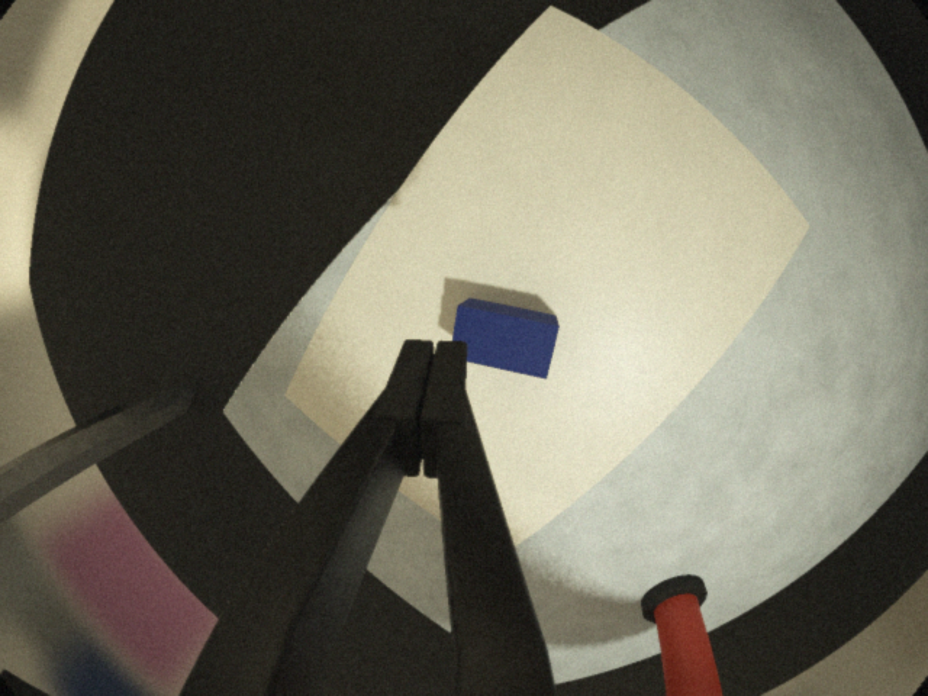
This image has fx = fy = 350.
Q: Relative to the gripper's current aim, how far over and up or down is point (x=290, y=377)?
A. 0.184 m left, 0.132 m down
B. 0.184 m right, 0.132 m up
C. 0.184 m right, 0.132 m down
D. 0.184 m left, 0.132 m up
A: A
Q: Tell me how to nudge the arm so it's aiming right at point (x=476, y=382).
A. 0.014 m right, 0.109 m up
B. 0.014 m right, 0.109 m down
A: B
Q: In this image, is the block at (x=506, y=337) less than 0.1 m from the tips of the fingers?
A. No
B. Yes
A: A
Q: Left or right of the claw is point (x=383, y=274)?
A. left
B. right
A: A
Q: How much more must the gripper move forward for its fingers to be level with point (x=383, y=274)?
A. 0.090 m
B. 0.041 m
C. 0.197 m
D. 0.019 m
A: C
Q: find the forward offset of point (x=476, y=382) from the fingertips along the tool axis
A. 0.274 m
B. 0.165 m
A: B
